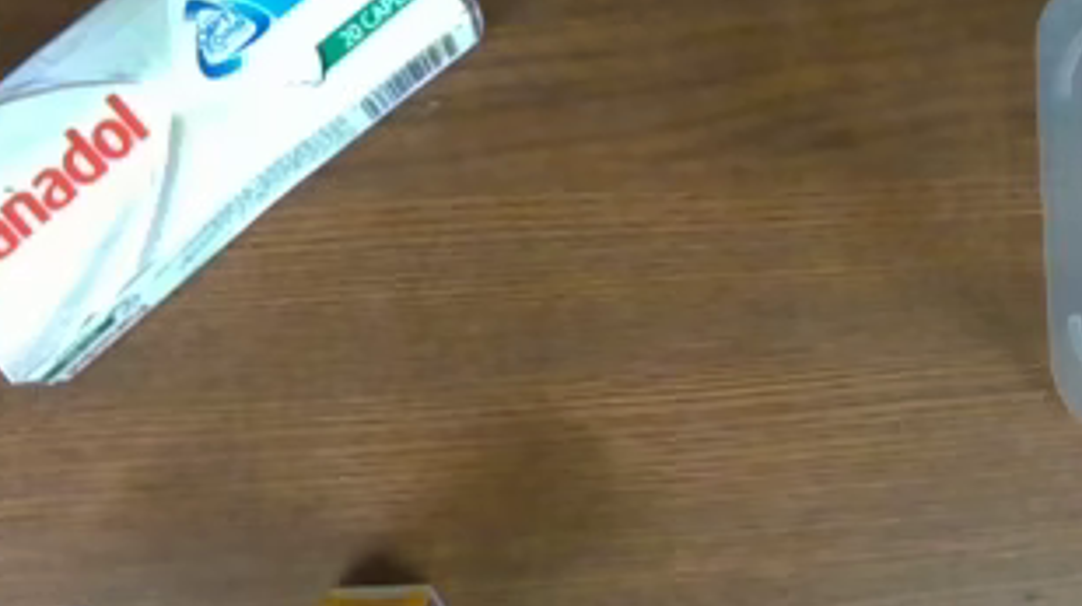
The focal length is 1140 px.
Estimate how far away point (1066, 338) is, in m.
0.272
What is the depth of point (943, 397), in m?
0.276
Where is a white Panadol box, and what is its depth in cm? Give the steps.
Position in the image: (71, 194)
Edges: (88, 11), (253, 211)
Size in the image = sqrt((253 - 88)^2 + (211 - 11)^2) = 259 px
True size ≈ 5.1 cm
Distance from the camera = focal length * true size / size in the image = 1140 * 5.1 / 259 = 22.4 cm
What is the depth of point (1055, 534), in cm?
27.7
